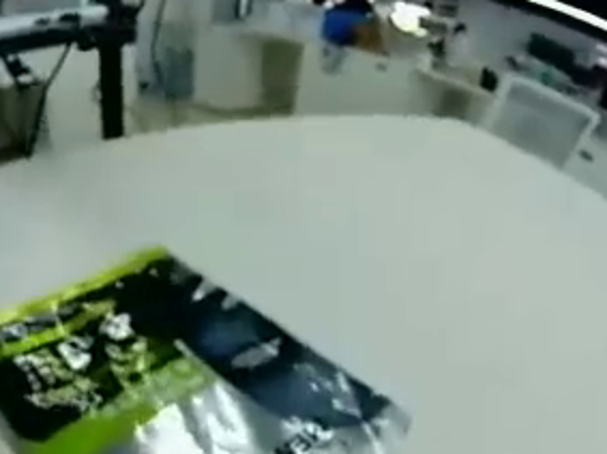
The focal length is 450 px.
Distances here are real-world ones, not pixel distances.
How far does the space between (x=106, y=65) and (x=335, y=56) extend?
6.971 ft

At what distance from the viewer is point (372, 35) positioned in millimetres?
2514

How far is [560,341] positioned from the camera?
9.45 inches

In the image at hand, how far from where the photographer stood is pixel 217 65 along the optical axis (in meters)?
3.283

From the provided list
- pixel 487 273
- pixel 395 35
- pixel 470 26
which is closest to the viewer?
pixel 487 273

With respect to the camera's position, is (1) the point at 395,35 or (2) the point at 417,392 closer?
(2) the point at 417,392

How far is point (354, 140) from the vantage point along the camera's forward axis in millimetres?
522

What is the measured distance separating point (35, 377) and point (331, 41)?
106.39 inches

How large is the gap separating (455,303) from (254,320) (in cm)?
12.2

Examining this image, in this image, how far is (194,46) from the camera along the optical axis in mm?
3324

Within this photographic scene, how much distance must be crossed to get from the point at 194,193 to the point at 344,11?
2.603m

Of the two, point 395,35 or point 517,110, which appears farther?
point 395,35

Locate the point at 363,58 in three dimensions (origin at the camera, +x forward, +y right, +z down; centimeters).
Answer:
(239.0, 36.5, -94.0)

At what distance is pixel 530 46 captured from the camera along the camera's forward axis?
3.416m

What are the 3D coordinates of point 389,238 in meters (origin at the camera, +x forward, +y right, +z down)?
(0.304, 0.058, 0.006)

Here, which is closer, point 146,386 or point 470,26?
point 146,386

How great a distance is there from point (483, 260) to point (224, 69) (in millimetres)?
3275

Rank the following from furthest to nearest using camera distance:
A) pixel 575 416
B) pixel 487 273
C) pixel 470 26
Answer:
pixel 470 26, pixel 487 273, pixel 575 416

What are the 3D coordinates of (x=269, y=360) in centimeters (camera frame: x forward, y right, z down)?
(17.3, -1.3, 5.3)

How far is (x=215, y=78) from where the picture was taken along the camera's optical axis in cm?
333.0

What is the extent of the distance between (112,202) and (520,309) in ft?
0.897

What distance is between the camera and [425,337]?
214 mm

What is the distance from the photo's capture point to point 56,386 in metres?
0.141
